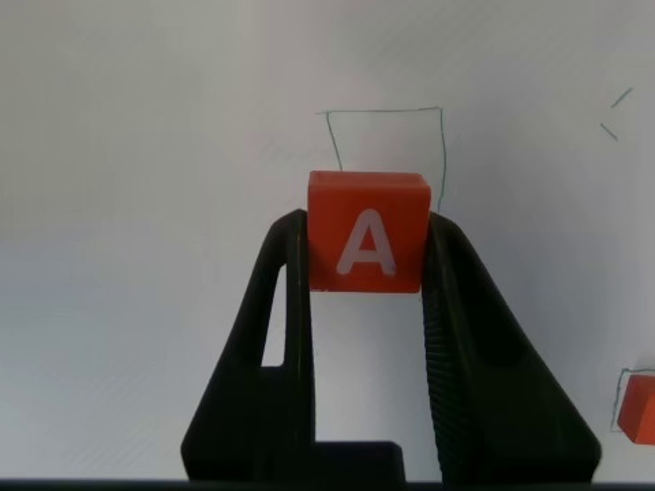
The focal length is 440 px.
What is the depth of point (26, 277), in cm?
21.9
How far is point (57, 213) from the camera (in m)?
0.209
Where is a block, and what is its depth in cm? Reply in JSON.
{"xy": [366, 205], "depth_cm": 10.8}
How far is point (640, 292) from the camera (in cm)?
20.3
